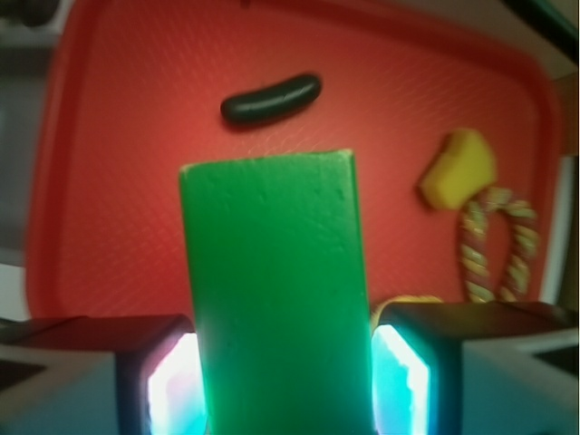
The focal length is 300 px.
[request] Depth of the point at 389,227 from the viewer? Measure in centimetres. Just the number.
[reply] 24.1
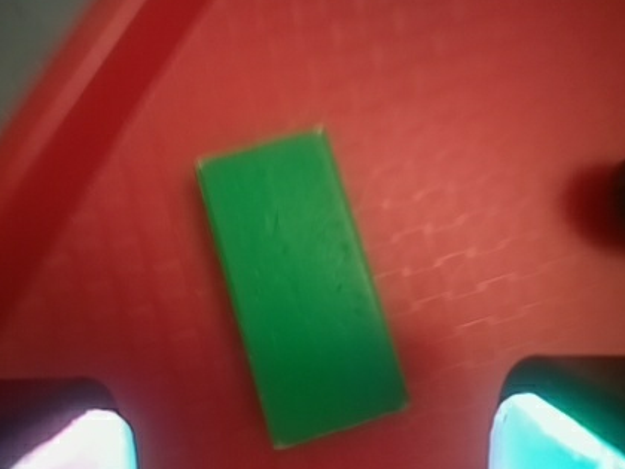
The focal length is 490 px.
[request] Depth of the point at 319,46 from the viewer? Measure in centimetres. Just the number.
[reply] 12.4
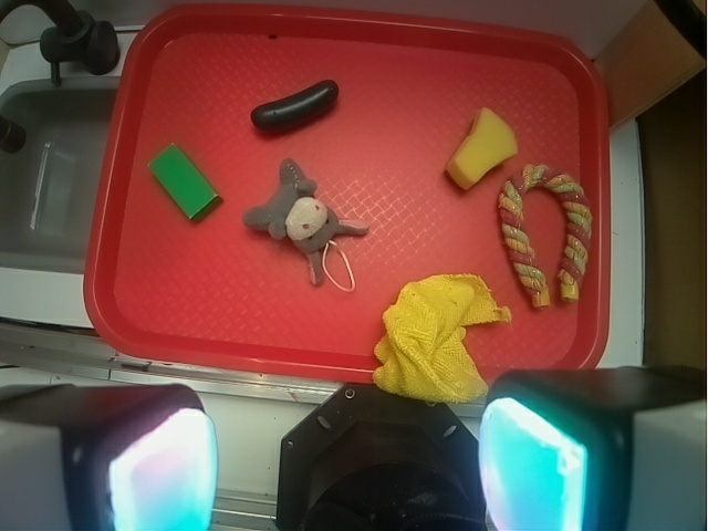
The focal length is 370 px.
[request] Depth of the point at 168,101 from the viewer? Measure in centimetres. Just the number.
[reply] 31.4
